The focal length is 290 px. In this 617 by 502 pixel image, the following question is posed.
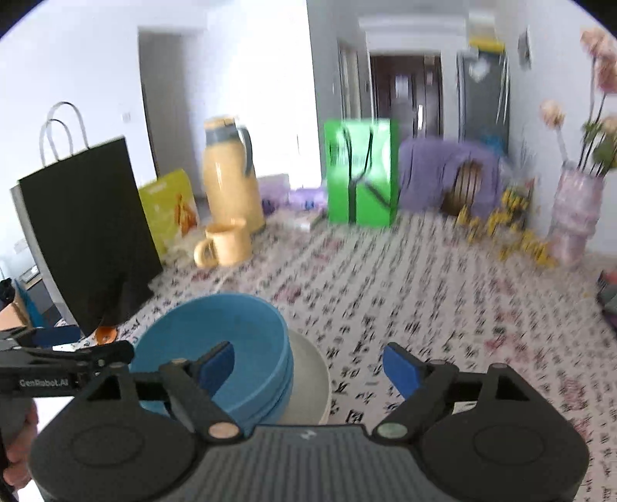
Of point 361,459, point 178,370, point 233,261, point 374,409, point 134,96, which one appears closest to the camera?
point 361,459

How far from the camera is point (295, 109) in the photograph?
261.2 centimetres

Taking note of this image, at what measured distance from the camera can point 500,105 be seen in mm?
2039

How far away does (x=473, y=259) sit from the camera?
549 millimetres

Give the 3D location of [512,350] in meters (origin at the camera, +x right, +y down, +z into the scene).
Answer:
(0.292, 0.104, 0.332)

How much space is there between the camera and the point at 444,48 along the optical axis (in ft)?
10.000

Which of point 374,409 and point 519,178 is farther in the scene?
point 519,178

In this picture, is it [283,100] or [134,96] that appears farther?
[283,100]

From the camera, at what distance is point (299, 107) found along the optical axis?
8.481 feet

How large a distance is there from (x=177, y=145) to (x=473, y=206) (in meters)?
3.916

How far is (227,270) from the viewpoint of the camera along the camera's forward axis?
587 mm

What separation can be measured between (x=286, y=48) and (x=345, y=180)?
2639 millimetres

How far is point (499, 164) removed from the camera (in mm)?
1002

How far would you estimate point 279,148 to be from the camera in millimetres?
2946

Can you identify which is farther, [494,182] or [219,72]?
[219,72]

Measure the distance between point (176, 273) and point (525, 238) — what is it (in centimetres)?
79.7

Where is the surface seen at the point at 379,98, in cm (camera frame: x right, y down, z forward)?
(115.1, -302.0, 404.4)

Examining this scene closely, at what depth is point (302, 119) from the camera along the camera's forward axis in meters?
2.659

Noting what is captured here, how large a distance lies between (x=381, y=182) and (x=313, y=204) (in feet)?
0.720

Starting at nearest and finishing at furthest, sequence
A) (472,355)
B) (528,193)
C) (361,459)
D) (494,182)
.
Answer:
(361,459) → (472,355) → (494,182) → (528,193)

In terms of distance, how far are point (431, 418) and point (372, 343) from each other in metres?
0.329

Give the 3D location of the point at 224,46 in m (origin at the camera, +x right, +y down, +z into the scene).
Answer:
(-1.012, -2.716, 2.422)

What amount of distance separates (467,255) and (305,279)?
360mm
